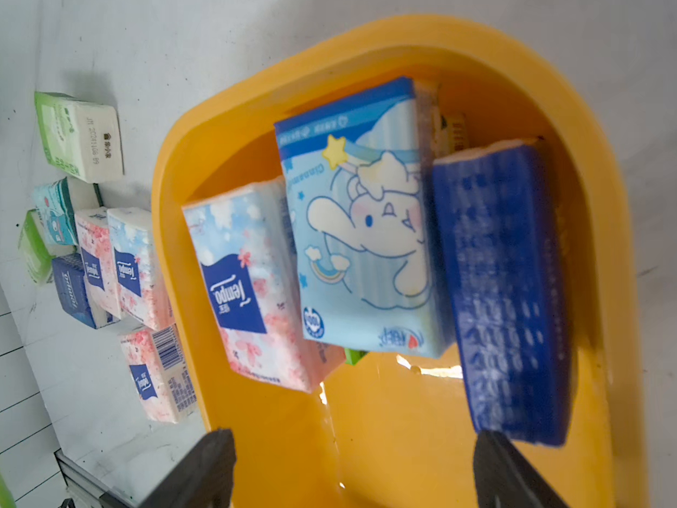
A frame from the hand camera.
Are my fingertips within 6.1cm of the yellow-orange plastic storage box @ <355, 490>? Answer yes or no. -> no
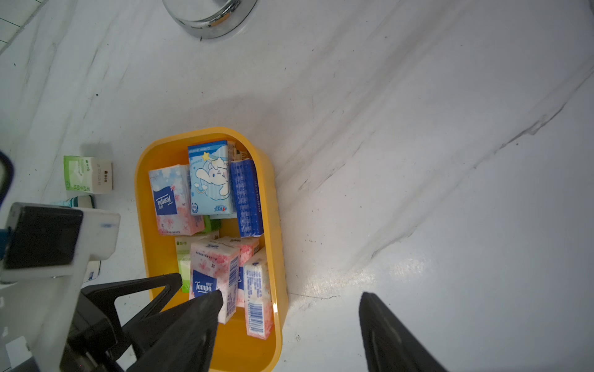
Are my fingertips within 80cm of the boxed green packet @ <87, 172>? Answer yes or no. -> yes
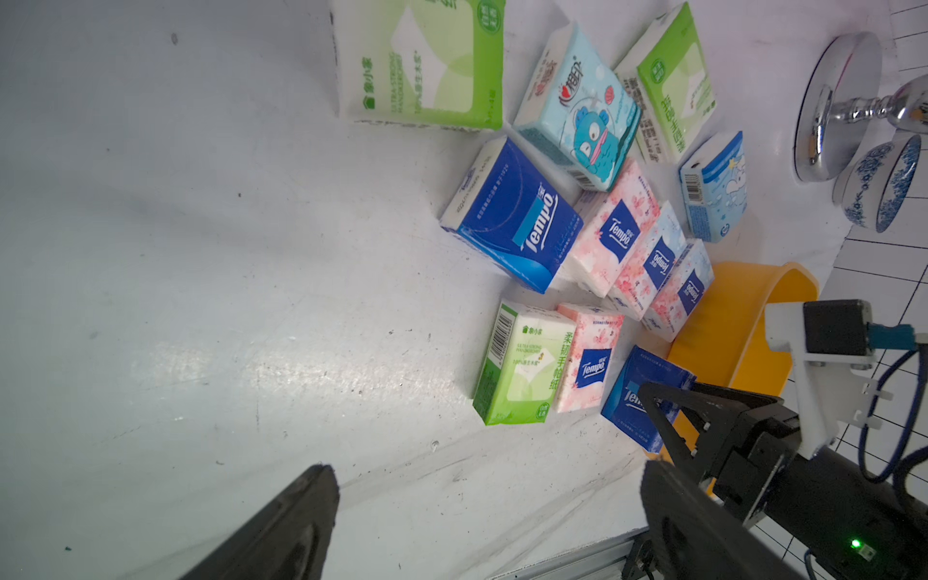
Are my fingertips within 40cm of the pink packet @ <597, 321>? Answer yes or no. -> yes
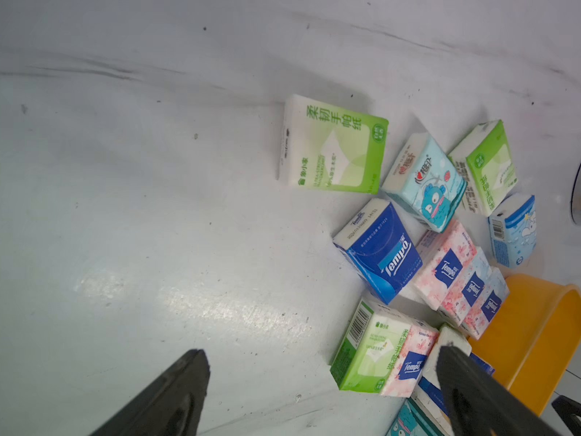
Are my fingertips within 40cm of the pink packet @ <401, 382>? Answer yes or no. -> yes
